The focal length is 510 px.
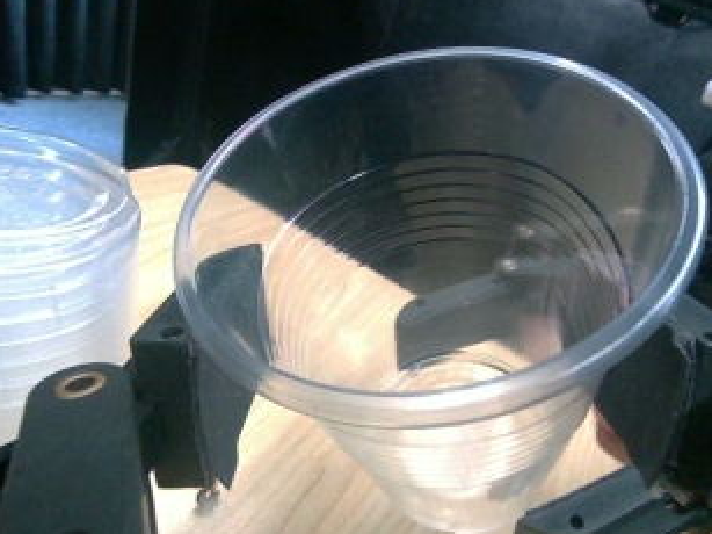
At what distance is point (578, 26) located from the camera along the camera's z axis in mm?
1043

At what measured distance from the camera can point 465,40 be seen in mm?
1170

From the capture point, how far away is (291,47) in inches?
52.86

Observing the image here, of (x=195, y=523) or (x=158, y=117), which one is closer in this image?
(x=195, y=523)

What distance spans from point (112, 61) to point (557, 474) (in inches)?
95.97

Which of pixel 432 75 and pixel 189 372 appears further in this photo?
pixel 432 75

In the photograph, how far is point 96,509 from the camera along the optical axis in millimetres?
50

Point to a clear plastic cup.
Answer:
[441,277]

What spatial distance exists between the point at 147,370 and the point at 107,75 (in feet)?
8.308

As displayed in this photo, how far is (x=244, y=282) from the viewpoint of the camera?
9.7cm

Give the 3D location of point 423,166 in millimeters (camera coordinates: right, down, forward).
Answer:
(17, -25, 126)

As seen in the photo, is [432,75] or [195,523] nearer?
[432,75]

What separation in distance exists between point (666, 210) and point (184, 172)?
1.762 feet

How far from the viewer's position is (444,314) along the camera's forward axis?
0.149 meters

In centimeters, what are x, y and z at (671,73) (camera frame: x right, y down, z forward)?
(62.5, -38.4, 97.2)

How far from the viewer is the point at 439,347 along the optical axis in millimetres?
157

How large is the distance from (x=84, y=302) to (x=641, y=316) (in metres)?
0.093

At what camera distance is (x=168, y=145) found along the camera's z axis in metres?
1.433
